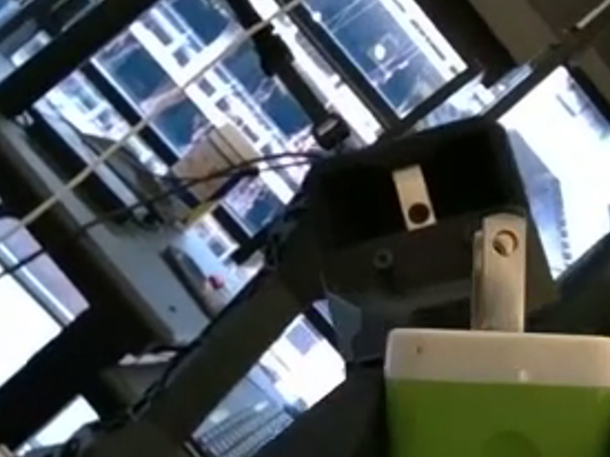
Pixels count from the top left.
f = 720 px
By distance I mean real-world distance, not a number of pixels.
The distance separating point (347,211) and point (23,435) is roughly 833 mm.
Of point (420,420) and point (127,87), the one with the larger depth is point (127,87).
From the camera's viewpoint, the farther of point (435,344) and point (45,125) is point (45,125).
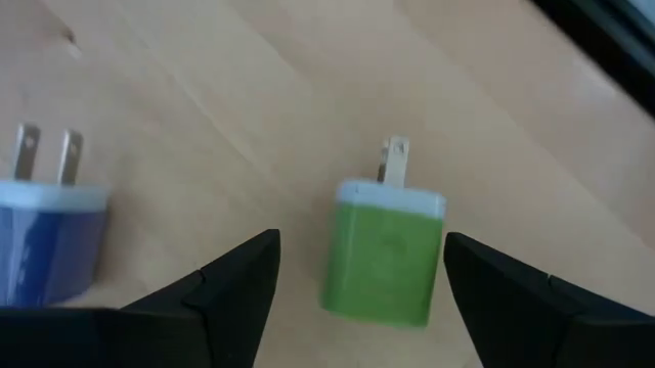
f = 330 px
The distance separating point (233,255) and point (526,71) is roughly 138 mm.
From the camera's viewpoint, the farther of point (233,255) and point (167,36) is point (167,36).
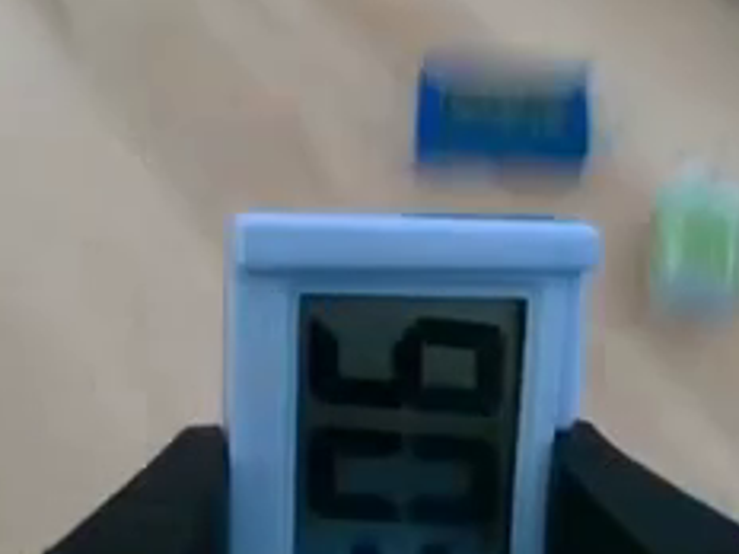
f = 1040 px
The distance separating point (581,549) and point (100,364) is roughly 280 mm.
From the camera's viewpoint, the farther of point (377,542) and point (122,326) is point (122,326).
